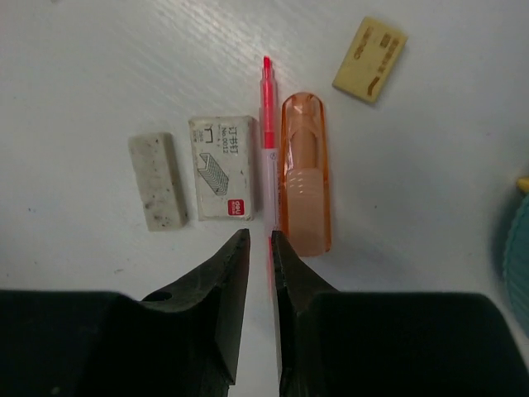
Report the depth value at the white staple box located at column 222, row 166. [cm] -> 16 centimeters
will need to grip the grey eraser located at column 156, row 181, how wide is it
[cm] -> 2 centimeters
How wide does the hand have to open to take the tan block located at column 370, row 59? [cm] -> 2 centimeters
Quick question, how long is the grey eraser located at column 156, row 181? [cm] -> 5 centimeters
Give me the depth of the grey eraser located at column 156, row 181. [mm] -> 175 millimeters
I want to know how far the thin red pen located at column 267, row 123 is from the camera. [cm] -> 17 centimeters
